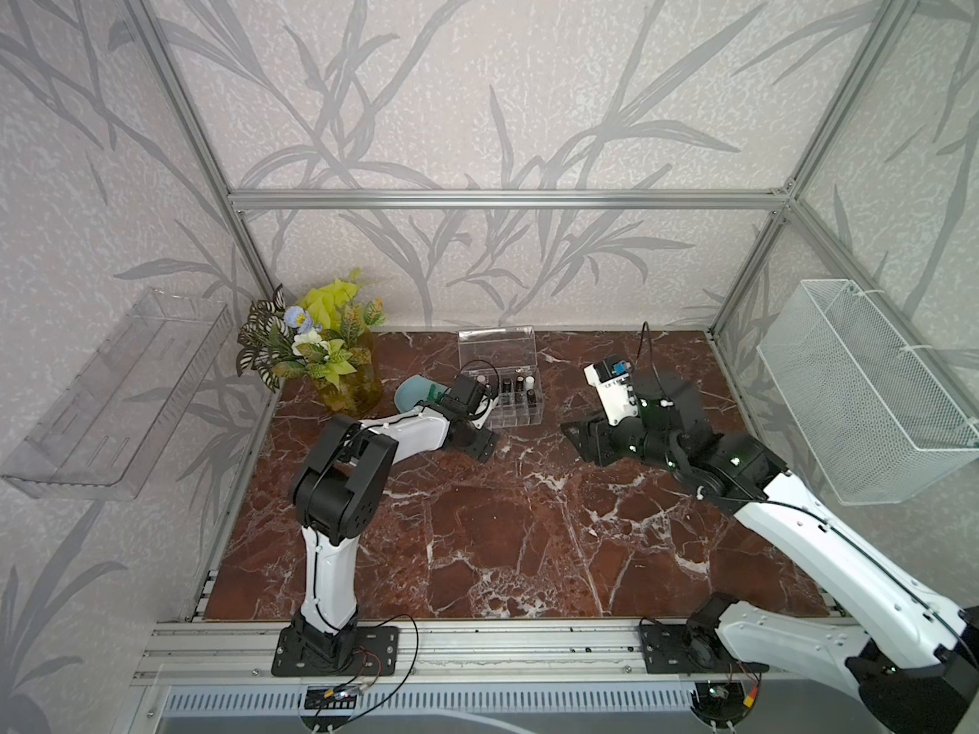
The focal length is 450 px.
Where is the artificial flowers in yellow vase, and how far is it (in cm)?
(323, 337), 89.8 cm
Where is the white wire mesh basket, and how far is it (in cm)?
(883, 433), 62.1 cm
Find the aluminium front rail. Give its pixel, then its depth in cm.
(173, 650), 76.7 cm
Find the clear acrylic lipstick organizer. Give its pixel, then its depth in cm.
(508, 353), 118.3 cm
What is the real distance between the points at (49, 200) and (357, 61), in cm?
51.1
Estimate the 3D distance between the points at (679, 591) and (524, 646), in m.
0.296
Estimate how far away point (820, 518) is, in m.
0.448
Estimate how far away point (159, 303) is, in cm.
78.4
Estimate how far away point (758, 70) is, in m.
0.802
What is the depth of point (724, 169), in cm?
94.0
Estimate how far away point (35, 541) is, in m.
0.576
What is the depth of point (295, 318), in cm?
87.8
